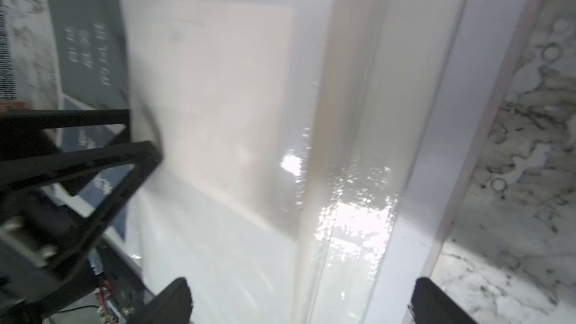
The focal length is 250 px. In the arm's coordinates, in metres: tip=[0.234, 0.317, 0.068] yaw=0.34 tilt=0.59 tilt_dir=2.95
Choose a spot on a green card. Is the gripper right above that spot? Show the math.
Green card: at (86, 14)
Spot straight below the gripper: (345, 244)
Gap right in the picture ≈ -0.245 m
Gap up in the picture ≈ 0.142 m
Picture right, in the arm's axes = (cos(yaw), sin(yaw)) = (cos(0.34), sin(0.34)) = (0.943, 0.333)
Picture up, in the arm's axes = (-sin(yaw), cos(yaw)) = (-0.333, 0.943)
Move = gap right · picture right + gap up · picture up = -0.245 · (0.943, 0.333) + 0.142 · (-0.333, 0.943) = (-0.278, 0.052) m
New position = tip + move = (0.234, 0.317) + (-0.278, 0.052) = (-0.044, 0.369) m
Distance to move = √((-0.278)² + 0.052²) = 0.283 m
Lined up (within 0.02 m)? 0.283 ≥ 0.02, so no
